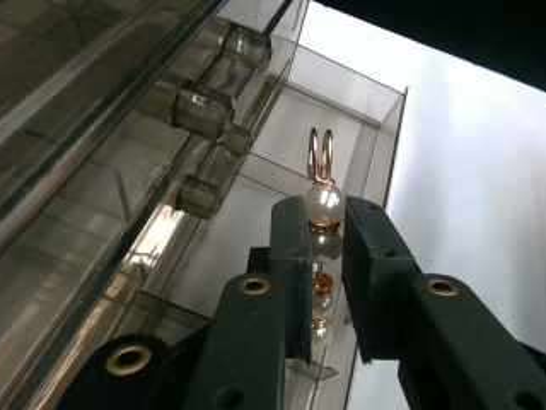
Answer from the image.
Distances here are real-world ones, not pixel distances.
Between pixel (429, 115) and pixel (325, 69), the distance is 8.0 cm.
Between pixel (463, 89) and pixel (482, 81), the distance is 2.6 cm.
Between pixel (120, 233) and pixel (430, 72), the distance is 24.9 cm.
